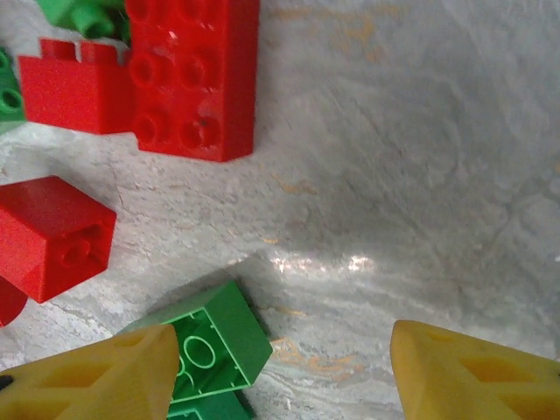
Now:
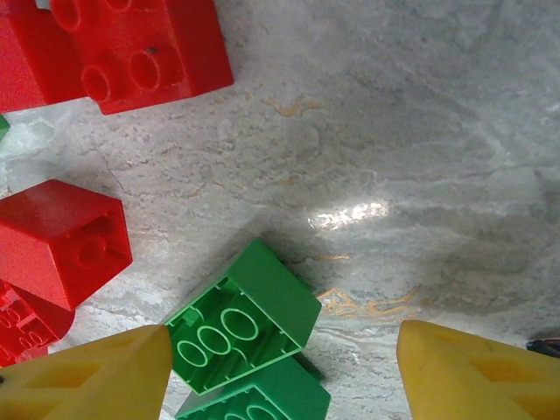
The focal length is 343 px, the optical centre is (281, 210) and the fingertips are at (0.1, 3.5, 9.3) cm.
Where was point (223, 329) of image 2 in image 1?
[183, 353]
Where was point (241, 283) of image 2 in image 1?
[212, 316]
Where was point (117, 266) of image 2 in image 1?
[92, 270]
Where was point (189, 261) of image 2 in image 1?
[163, 282]
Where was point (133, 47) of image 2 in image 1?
[187, 114]
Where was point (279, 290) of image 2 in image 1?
[242, 329]
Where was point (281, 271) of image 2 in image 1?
[246, 313]
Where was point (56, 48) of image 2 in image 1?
[122, 94]
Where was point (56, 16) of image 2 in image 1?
[133, 74]
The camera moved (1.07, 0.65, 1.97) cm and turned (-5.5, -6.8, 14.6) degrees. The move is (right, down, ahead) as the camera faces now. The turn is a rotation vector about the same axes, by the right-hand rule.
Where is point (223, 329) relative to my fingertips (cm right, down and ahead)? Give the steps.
In image 1: (183, 353)
Lens distortion: small
Without the rotation = (183, 353) rotated by (5.5, 6.8, -14.6) degrees = (261, 327)
Parallax in x = 261 - 223 = 38 px
Pixels from centre = 261 - 281 = -20 px
Depth = (focal length * move right - pixels from centre * move ahead) / parallax = (343 * 1.07 - (-20) * 1.97) / 38 = (367.01 - (-39.4)) / 38 = 406.41 / 38 = 10.7 cm
Right of the camera = (x - centre x) * depth / focal length = (223 - 281) * 10.7 / 343 = -1.8 cm
Down from the camera = (y - centre y) * depth / focal length = (329 - 210) * 10.7 / 343 = 3.7 cm
Offset = (right, down, depth) - fingertips = (-1.8, 3.7, 10.7) - (0.1, 3.5, 9.3) = (-1.9, 0.2, 1.4) cm
Would closing now pinch that exact spot? maybe
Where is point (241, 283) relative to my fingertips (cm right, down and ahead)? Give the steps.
In image 1: (212, 316)
Lens distortion: small
Without the rotation = (212, 316) rotated by (5.5, 6.8, -14.6) degrees = (278, 288)
Parallax in x = 278 - 241 = 37 px
Pixels from centre = 278 - 281 = -3 px
Depth = (focal length * move right - pixels from centre * move ahead) / parallax = (343 * 1.07 - (-3) * 1.97) / 37 = (367.01 - (-5.91)) / 37 = 372.92 / 37 = 10.1 cm
Right of the camera = (x - centre x) * depth / focal length = (241 - 281) * 10.1 / 343 = -1.2 cm
Down from the camera = (y - centre y) * depth / focal length = (283 - 210) * 10.1 / 343 = 2.1 cm
Offset = (right, down, depth) - fingertips = (-1.2, 2.1, 10.1) - (0.1, 3.5, 9.3) = (-1.3, -1.4, 0.8) cm
Would closing now pinch that exact spot? maybe
